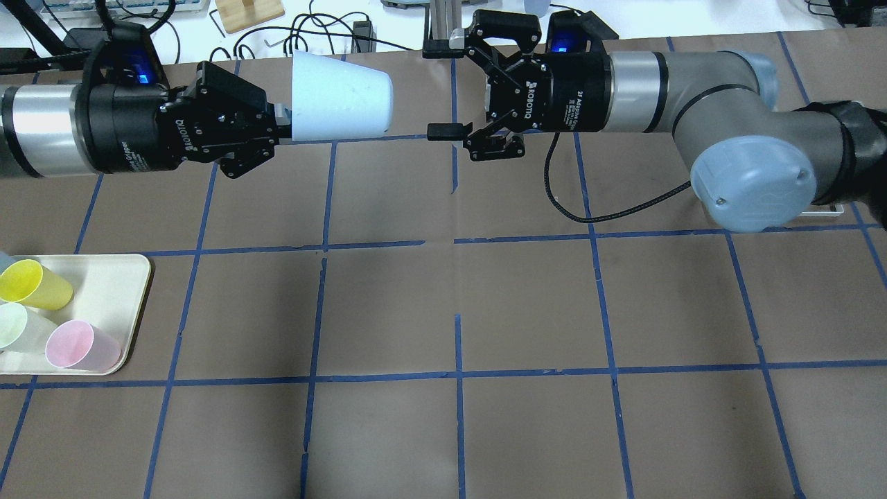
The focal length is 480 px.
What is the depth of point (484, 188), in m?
0.926
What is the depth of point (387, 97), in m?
0.424
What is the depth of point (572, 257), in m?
0.862
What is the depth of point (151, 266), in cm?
89.6
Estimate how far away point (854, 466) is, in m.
0.702
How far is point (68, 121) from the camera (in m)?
0.378
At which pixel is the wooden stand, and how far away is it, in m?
(235, 15), 1.260 m
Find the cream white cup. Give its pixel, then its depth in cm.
(22, 328), 77.9 cm
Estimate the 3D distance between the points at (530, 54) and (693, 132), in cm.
15.7
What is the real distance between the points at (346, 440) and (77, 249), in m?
0.642
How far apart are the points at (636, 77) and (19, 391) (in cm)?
103.6
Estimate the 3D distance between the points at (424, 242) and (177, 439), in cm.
51.3
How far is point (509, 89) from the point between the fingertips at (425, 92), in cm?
8.4
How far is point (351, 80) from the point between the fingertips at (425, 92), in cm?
8.8
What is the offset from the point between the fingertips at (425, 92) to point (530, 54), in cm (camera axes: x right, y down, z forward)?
9.7, -2.3, -3.7
